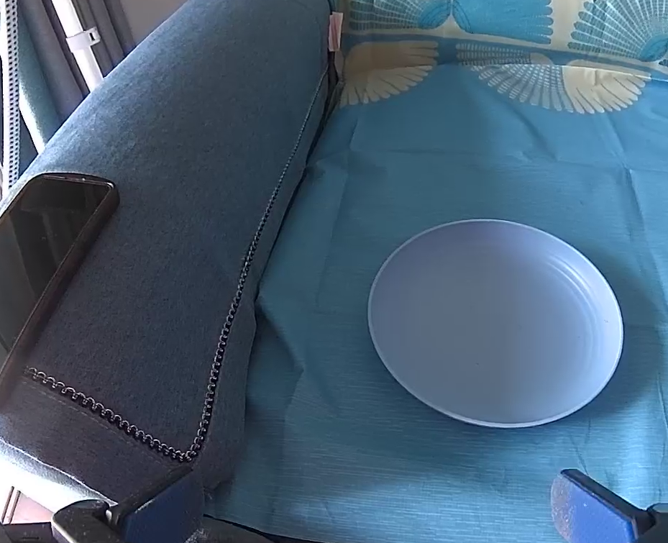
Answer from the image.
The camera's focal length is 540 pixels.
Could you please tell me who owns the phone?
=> I'm sorry, but the photo doesn't show who owns the phone.
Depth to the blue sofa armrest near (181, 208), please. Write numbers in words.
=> thirty-six centimetres
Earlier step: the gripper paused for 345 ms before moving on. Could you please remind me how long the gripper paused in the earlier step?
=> 345 ms.
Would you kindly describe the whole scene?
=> A shallow, empty, pale lilac plate rests on a blue cloth covering a sofa seat, with a fan-patterned cloth behind it. On the left, a dark phone lies on a blue-grey armrest that has a zip along its edge. Two gripper fingers are visible at the bottom of the photo.
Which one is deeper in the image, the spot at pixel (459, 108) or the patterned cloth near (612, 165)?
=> the spot at pixel (459, 108)
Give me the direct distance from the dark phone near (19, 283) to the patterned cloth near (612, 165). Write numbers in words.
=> fifty-six centimetres
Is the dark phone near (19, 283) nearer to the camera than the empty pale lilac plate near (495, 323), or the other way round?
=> the dark phone
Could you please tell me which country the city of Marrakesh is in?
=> Marrakesh is in Morocco.
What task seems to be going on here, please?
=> Possibly picking up or placing something, though it's unclear.
